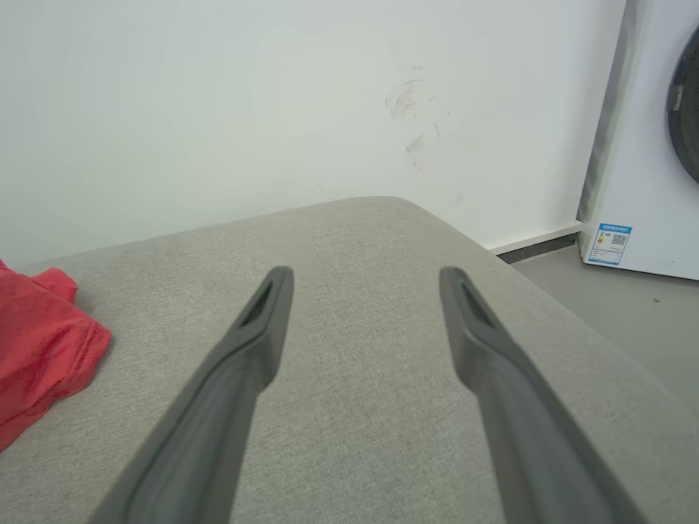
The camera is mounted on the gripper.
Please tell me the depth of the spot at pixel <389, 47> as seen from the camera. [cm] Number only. 63.6
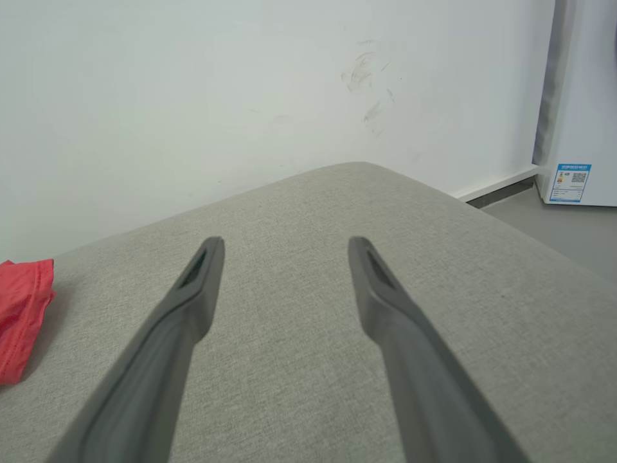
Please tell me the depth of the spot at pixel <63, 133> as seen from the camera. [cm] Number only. 51.4
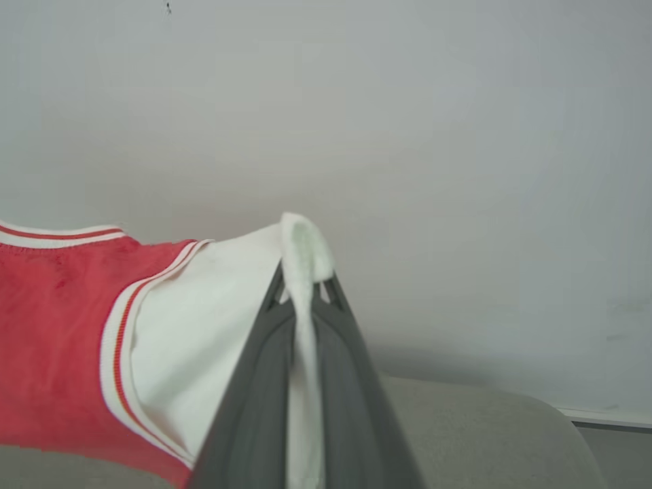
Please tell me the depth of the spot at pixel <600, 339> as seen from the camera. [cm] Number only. 59.5
